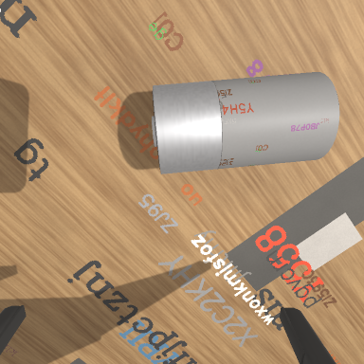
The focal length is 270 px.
The battery at pixel (244, 121) relative to the end effector axis, up/down, as seen from the wrist camera?
Options: up: 6.6cm | down: 6.6cm

up: 6.6cm

To grab the battery at pixel (244, 121), do I steer left or right?
Options: right | left

right

How far ahead, along the approach direction, is the battery at pixel (244, 121) from the gripper fingers?

1.3cm

